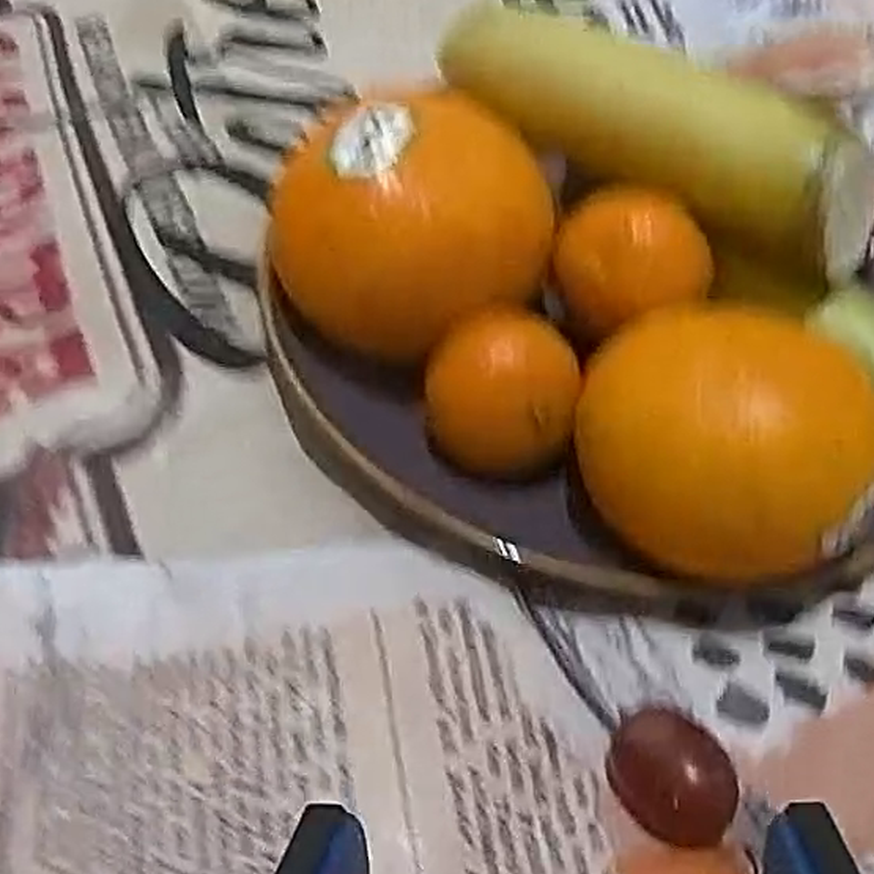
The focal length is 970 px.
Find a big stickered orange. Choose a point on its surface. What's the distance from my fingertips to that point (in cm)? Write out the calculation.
Where the fingertips would meet: pixel (571, 833), depth ≈ 13.1 cm
Big stickered orange: pixel (729, 435), depth ≈ 16.9 cm
Forward = object depth - fingertip depth = 16.9 - 13.1 = 3.8 cm
Right of the fingertips ≈ 2.8 cm
Down from the fingertips ≈ -6.0 cm
Straight-line distance = sqrt(forward^2 + right^2 + down^2) = sqrt(3.8^2 + 2.8^2 + (-6.0)^2) = 7.6 cm
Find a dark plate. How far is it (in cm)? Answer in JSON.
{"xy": [353, 414], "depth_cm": 20.2}
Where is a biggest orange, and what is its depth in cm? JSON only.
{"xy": [414, 216], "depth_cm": 18.4}
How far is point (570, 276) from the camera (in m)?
0.205
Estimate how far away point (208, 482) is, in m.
0.200
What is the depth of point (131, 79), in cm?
30.5
